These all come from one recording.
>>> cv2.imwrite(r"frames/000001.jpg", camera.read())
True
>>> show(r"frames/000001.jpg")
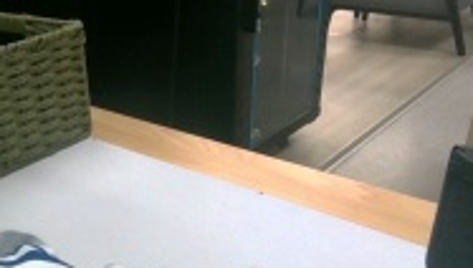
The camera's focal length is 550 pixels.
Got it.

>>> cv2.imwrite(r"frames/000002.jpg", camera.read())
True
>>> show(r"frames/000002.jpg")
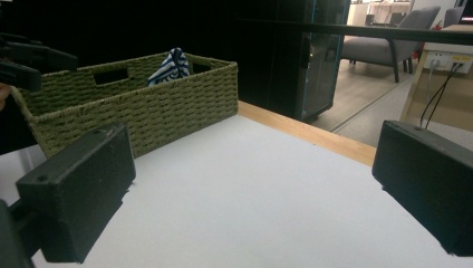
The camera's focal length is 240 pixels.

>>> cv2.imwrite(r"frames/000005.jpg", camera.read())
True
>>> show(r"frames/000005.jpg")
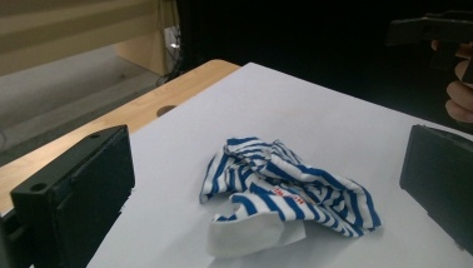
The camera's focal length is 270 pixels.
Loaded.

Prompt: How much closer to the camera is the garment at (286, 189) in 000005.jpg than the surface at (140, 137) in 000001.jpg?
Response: 0.35 m

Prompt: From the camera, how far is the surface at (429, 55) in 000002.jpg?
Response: 1.19 m

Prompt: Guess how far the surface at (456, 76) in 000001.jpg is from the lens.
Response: 3.00 m

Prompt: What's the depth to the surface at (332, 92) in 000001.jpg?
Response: 2.78 m

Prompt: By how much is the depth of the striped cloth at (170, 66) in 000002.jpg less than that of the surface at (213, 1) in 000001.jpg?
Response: 1.02 m

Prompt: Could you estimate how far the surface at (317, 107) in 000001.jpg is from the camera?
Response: 2.33 m

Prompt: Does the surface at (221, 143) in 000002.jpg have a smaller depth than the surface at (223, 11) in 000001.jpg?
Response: yes

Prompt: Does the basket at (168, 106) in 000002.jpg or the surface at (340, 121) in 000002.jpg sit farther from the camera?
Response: the surface at (340, 121) in 000002.jpg

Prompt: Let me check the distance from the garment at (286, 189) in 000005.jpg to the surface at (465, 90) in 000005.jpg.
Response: 0.21 m

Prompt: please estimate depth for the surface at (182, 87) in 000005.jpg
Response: 0.57 m

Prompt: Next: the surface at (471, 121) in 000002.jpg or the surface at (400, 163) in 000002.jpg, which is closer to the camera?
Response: the surface at (400, 163) in 000002.jpg

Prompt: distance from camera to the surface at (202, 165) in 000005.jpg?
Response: 0.37 m

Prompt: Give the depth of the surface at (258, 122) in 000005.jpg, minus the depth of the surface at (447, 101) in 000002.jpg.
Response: -0.74 m

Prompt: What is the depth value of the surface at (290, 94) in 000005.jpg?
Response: 0.53 m

